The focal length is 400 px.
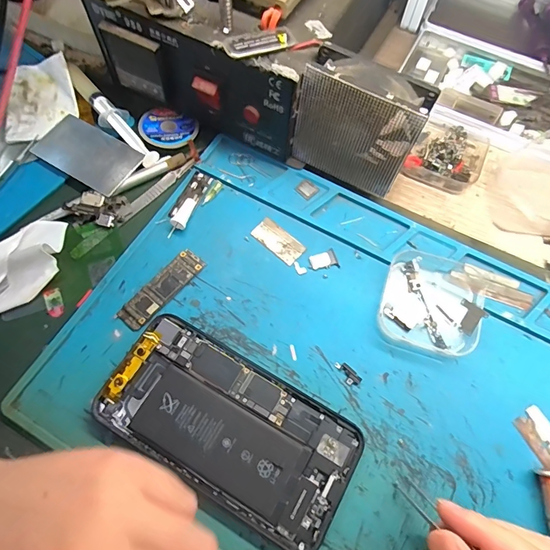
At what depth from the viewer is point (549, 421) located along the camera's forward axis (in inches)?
9.66

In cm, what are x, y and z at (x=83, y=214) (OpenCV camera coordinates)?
(-13.7, -4.3, 28.7)

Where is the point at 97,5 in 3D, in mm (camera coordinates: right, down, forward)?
(-118, -180, 267)

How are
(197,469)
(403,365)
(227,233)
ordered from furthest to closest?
(227,233)
(403,365)
(197,469)

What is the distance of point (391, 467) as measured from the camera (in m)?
0.233

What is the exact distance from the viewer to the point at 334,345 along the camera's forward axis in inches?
10.24

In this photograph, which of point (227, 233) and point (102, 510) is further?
point (227, 233)

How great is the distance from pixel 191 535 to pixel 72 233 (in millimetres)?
213

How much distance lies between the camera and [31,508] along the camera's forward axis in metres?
0.148

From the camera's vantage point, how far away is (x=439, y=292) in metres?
0.273

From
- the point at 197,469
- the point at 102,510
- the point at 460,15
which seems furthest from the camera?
the point at 460,15

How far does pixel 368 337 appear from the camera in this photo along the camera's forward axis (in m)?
0.264

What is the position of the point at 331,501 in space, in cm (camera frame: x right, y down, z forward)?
(3.1, 12.5, 22.0)

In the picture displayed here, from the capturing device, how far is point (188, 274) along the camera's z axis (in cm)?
27.3

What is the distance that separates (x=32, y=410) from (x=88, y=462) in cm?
9.9

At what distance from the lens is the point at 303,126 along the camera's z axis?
0.927 ft

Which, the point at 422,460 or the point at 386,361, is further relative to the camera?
the point at 386,361

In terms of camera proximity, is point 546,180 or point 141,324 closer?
point 141,324

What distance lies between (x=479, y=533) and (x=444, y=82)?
34.0cm

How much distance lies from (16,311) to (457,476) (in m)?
0.291

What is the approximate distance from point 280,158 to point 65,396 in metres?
0.220

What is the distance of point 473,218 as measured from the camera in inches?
12.27

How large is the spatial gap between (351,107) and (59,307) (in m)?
0.230
